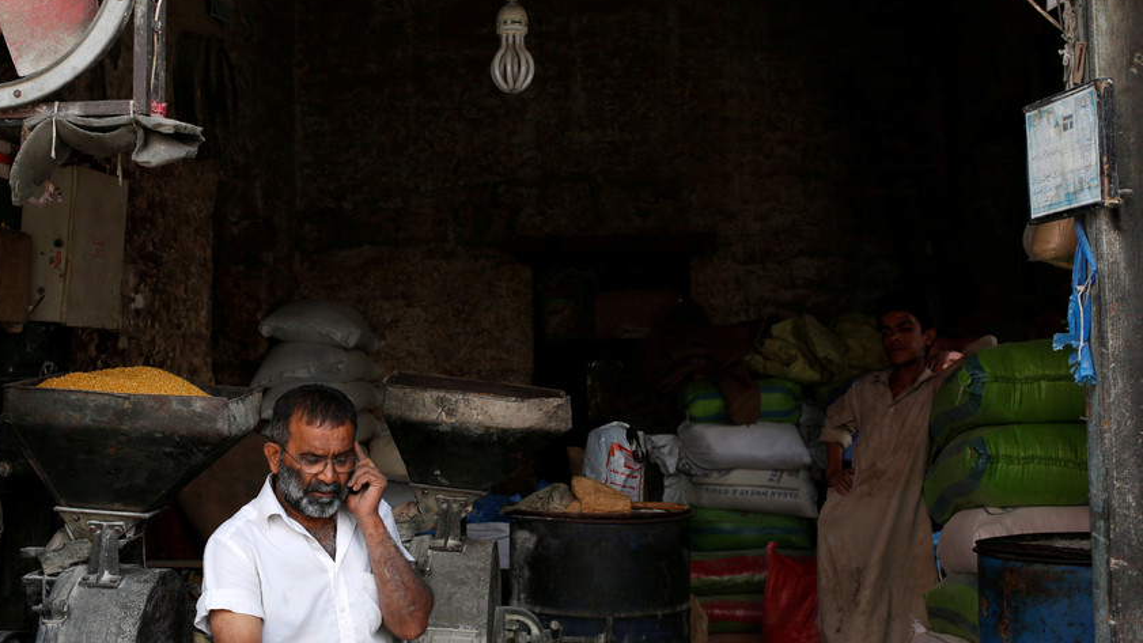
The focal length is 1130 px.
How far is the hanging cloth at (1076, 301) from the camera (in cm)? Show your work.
Edges: (1078, 222), (1075, 381)
Real size ≈ 34.0 cm
Size in pixels = √((1078 − 1075)² + (381 − 222)²) = 159 px
Distance from the camera = focal length × real size / size in pixels = 1130 × 34.0 / 159 = 241.6 cm
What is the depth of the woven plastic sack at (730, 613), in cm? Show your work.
Edges: (698, 599), (763, 597)
Real size ≈ 32.3 cm
Size in pixels = √((763 − 698)² + (599 − 597)²) = 65 px
Distance from the camera = focal length × real size / size in pixels = 1130 × 32.3 / 65 = 561.5 cm
